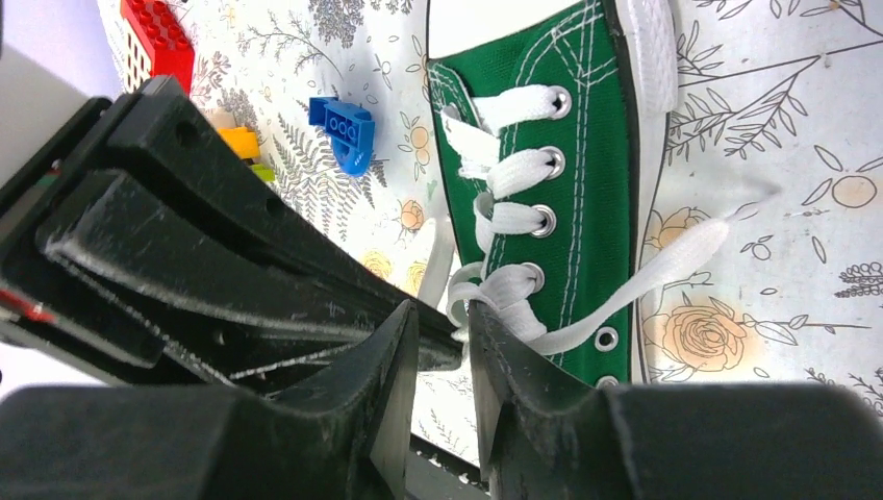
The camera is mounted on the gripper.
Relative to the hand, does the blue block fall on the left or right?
left
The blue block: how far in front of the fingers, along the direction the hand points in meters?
0.128 metres
